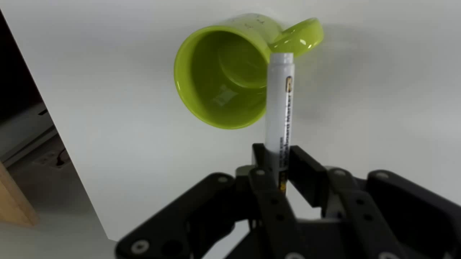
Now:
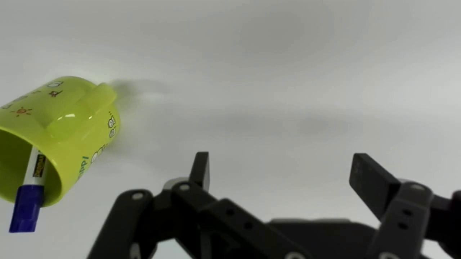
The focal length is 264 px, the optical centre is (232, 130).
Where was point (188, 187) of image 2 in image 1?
on the gripper
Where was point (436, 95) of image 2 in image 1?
out of view
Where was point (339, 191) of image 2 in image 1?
out of view
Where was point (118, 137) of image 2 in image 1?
hidden
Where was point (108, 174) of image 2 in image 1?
[251, 128]
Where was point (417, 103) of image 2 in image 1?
out of view
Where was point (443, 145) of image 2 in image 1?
out of view
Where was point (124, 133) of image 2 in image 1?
hidden
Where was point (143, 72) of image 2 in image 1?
[339, 13]
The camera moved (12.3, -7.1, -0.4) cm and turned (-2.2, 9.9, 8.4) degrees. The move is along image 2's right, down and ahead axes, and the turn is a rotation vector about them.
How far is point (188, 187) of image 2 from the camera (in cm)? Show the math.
Same point in image 1: it moves with the camera, so can't triangulate
Depth by eye ≈ 11.6 cm
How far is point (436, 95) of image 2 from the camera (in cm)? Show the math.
Same point in image 1: out of view, so can't triangulate
Depth by eye ≈ 23.3 cm
